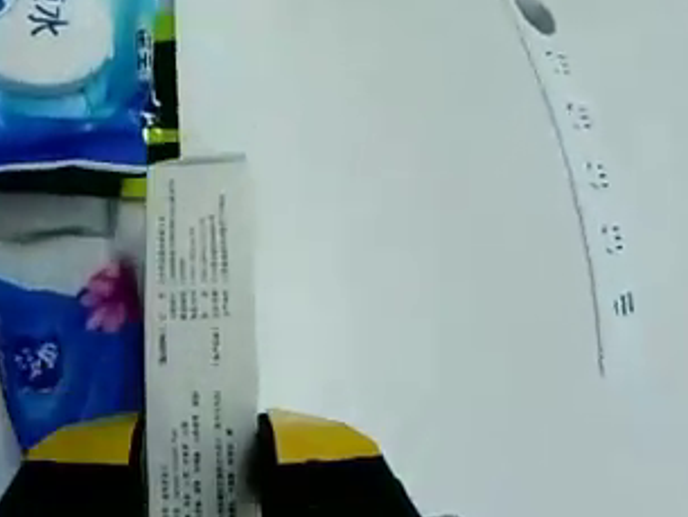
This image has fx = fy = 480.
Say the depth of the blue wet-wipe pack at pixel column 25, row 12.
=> 12.4 centimeters
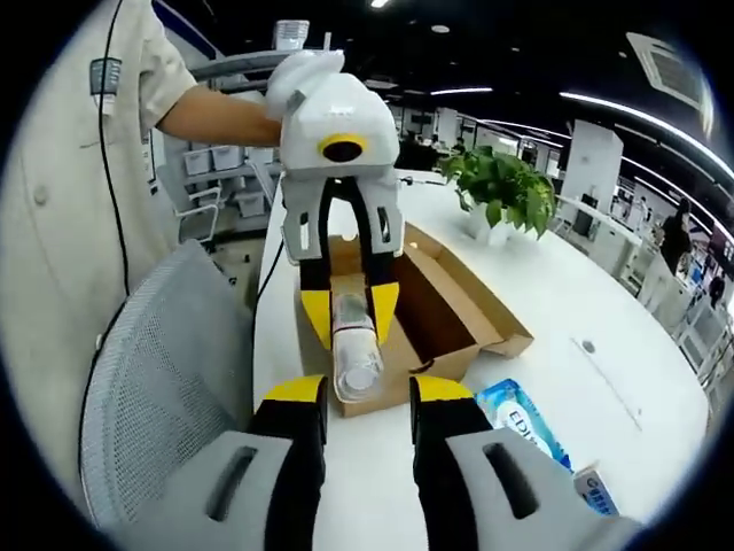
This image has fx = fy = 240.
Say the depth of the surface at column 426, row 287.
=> 33.9 centimeters
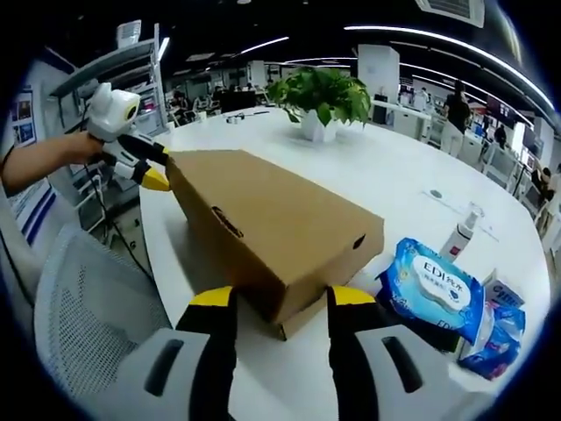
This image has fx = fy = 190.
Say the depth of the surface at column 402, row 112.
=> 219.6 centimeters
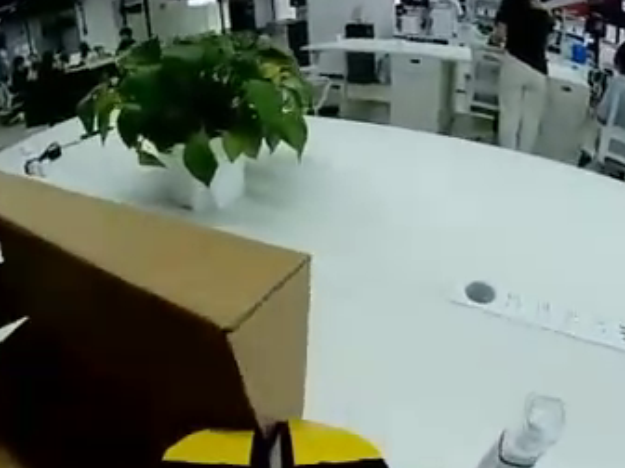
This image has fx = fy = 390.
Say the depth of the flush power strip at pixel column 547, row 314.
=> 41.0 centimeters
